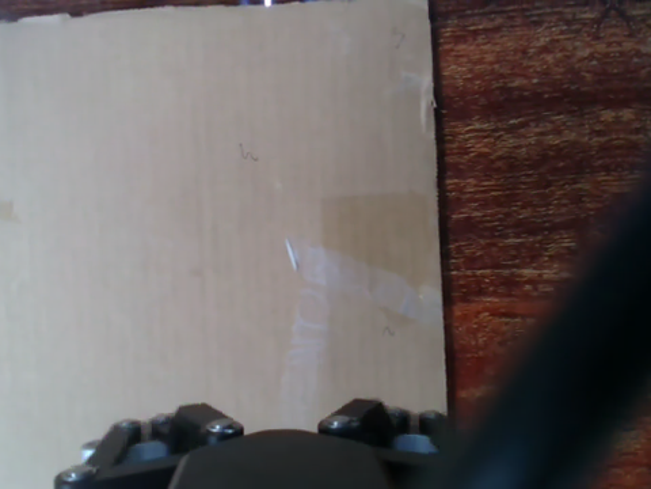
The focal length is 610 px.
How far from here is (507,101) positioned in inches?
13.66

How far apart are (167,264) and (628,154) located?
0.263 metres

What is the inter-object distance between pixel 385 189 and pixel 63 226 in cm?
18.0

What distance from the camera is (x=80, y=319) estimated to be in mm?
336

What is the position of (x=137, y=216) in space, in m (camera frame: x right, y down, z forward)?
(-0.104, -0.015, 0.334)

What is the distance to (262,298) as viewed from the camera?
0.339 m

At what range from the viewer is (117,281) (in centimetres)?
33.5

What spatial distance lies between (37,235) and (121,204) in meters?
0.050

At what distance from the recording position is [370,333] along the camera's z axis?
34.3cm

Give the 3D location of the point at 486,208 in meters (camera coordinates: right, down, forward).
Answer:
(0.090, -0.020, 0.349)

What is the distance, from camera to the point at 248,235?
33.7 centimetres

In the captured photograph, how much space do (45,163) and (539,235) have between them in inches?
10.92

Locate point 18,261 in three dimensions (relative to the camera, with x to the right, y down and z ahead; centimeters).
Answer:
(-17.1, 0.9, 33.3)

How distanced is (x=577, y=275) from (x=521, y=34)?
5.39 inches

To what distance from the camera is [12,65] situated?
1.079ft

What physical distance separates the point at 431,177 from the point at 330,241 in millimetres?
66

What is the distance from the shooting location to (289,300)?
34.0cm

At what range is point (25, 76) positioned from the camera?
12.96 inches
